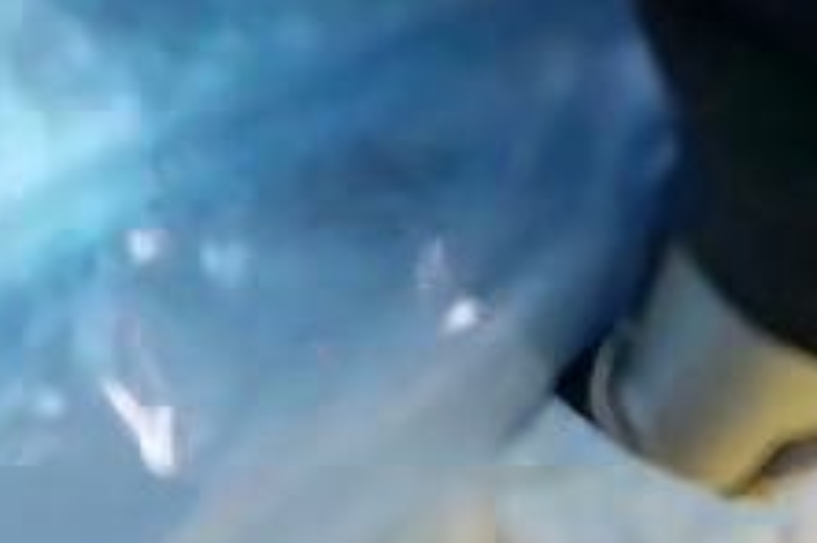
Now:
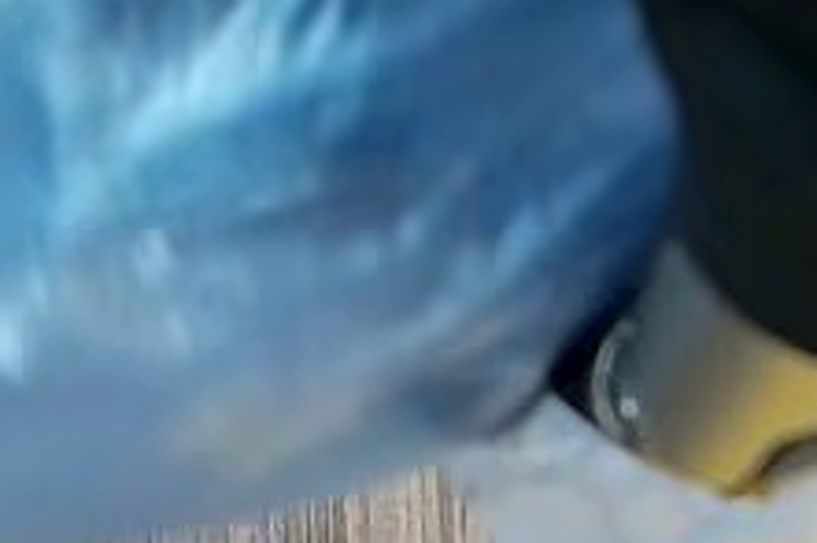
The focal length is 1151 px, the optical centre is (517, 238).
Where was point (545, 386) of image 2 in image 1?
on the gripper
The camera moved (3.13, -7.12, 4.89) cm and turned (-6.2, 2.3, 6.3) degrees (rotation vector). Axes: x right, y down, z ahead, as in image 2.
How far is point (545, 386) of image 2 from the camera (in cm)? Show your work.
Match in image 1: it moves with the camera, so can't triangulate
Depth by eye ≈ 11.2 cm
